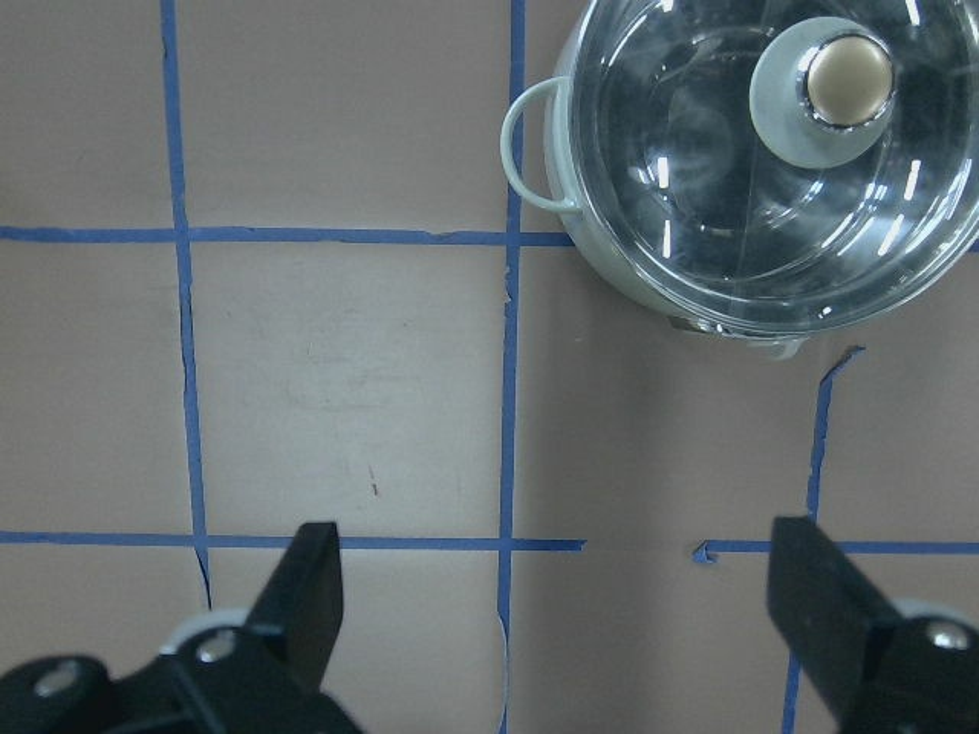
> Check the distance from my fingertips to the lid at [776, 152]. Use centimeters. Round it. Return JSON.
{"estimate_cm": 26}
